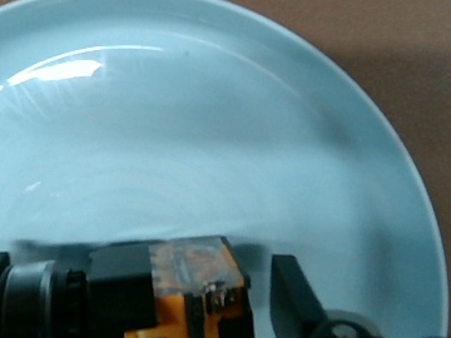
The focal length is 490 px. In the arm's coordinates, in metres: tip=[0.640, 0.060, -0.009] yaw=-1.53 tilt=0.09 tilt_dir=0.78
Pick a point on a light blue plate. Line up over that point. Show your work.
Light blue plate: pixel (114, 112)
Spot straight below the gripper: (140, 285)
Error right in the picture ≈ -0.005 m
Error up in the picture ≈ 0.059 m
Picture right, in the arm's axes = (cos(yaw), sin(yaw)) = (cos(-1.53), sin(-1.53)) = (0.041, -0.999)
Picture up, in the arm's axes = (-sin(yaw), cos(yaw)) = (0.999, 0.041)
Move = error right × picture right + error up × picture up = -0.005 × (0.041, -0.999) + 0.059 × (0.999, 0.041) = (0.059, 0.007) m
Goal = tip + move = (0.640, 0.060) + (0.059, 0.007) = (0.699, 0.067) m
Distance to move = √(0.059² + 0.007²) = 0.059 m
Lined up before moving (within 0.02 m)? 0.059 ≥ 0.02, so no
